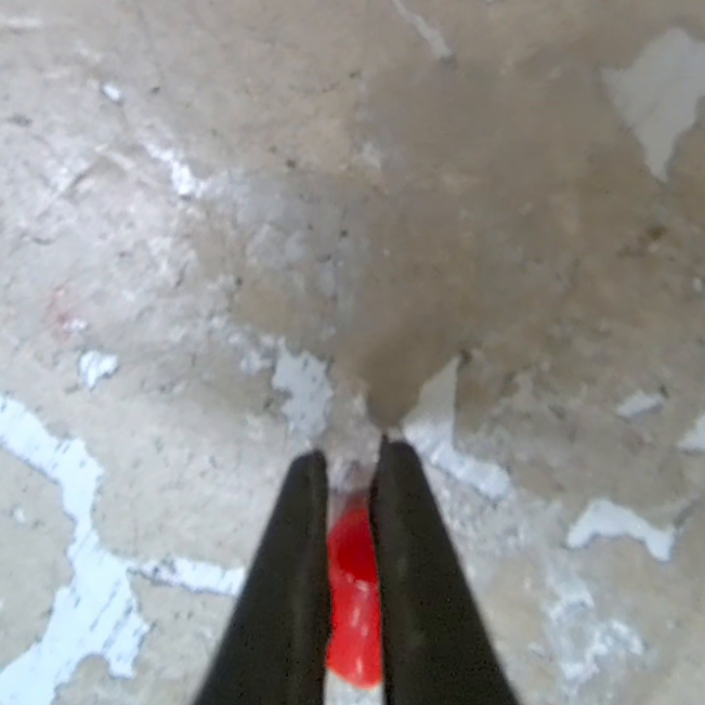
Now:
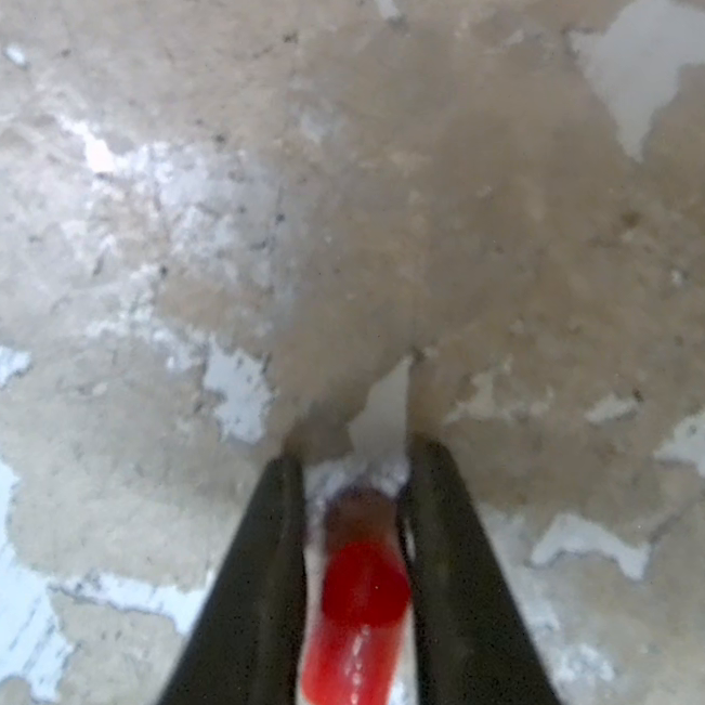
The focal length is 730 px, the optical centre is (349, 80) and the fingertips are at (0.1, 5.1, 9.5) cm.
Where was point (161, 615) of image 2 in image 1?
[230, 596]
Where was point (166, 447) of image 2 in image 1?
[237, 441]
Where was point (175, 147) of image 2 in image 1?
[252, 172]
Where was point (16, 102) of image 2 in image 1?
[111, 133]
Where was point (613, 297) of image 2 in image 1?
[640, 302]
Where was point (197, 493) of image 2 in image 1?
[265, 482]
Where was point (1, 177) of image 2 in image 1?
[96, 199]
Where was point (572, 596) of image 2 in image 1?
[605, 575]
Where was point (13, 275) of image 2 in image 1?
[104, 287]
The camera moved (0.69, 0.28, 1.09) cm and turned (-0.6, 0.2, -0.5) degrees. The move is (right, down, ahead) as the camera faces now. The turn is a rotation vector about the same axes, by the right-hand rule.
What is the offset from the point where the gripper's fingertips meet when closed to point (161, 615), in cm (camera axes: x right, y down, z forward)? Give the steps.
In image 1: (230, 596)
Lens distortion: small
Corrected for the turn = (230, 596) rotated by (0.6, -0.2, 0.5) degrees = (224, 584)
Disparity in x = 224 - 161 = 63 px
Pixels from centre = 224 - 349 = -125 px
Depth = (focal length * move right - pixels from centre * move ahead) / disparity = (730 * 0.69 - (-125) * 1.09) / 63 = (503.7 - (-136.25)) / 63 = 639.95 / 63 = 10.2 cm
Right of the camera ~ -2.6 cm
Down from the camera ~ 7.0 cm
From the fingertips = (right, down, depth) - fingertips = (-2.6, 7.0, 10.2) - (0.1, 5.1, 9.5) = (-2.7, 1.9, 0.7) cm
Would the fingertips close on that exact spot? no
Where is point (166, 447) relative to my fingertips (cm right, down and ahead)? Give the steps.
In image 1: (237, 441)
Lens distortion: small
Corrected for the turn = (237, 441) rotated by (0.6, -0.2, 0.5) degrees = (232, 431)
Disparity in x = 232 - 166 = 66 px
Pixels from centre = 232 - 349 = -117 px
Depth = (focal length * move right - pixels from centre * move ahead) / disparity = (730 * 0.69 - (-117) * 1.09) / 66 = (503.7 - (-127.53)) / 66 = 631.23 / 66 = 9.6 cm
Right of the camera ~ -2.4 cm
Down from the camera ~ 4.5 cm
From the fingertips = (right, down, depth) - fingertips = (-2.4, 4.5, 9.6) - (0.1, 5.1, 9.5) = (-2.5, -0.6, 0.1) cm
Would the fingertips close on that exact spot? maybe
